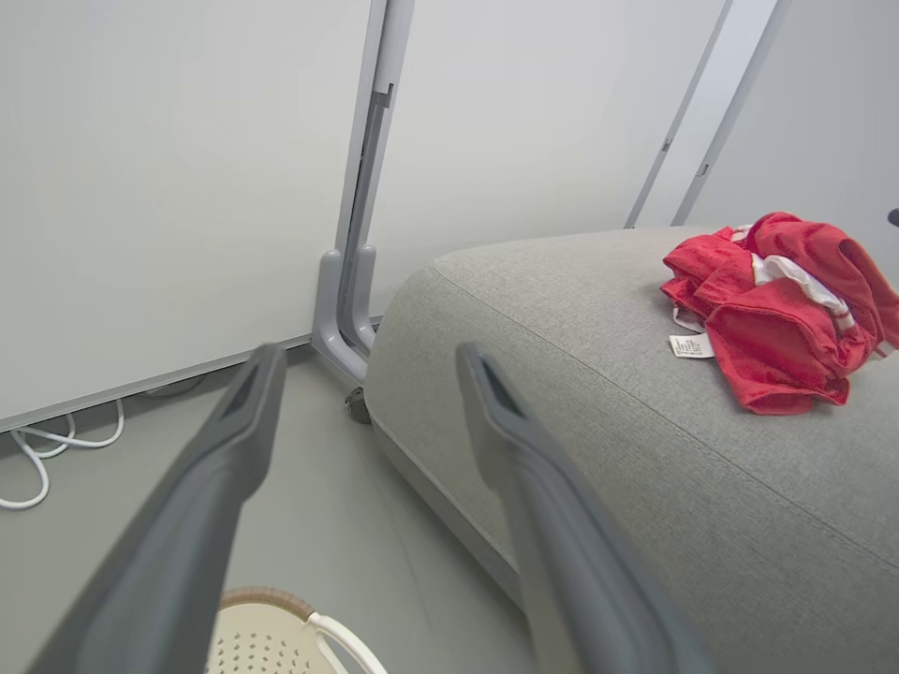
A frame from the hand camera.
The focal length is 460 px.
Could a parallel gripper set to 83 mm close around the garment @ (x=790, y=298)?
=> no
Estimate the distance between the camera and the garment @ (x=790, y=298). Answer in a sentence.
=> In this image, the depth of the garment @ (x=790, y=298) is roughly 355 mm.
